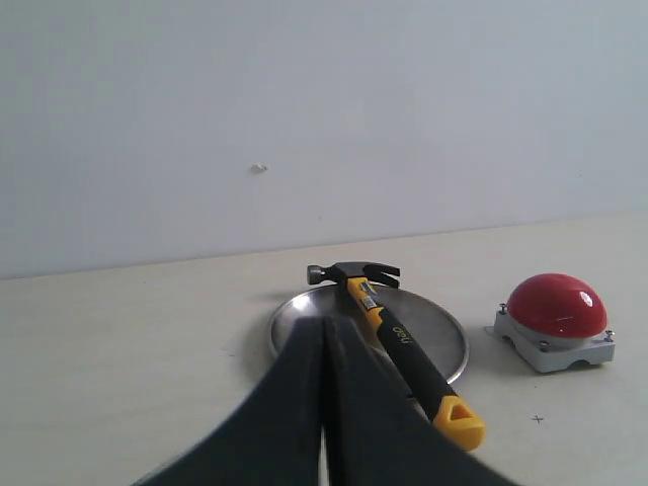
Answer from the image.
- point (342, 189) depth value: 29 inches
- more remote of the plate seen at (446, 334) and point (282, 462): the plate seen at (446, 334)
- point (305, 351) vs point (464, 368) closest: point (305, 351)
- dist point (305, 351) to point (464, 368): 17 inches
- point (606, 80) depth estimate: 31 inches
- point-to-point distance the plate seen at (446, 334)–point (51, 244): 20 inches
- depth at point (51, 244): 25 inches
- point (298, 373) range from camera: 3 inches
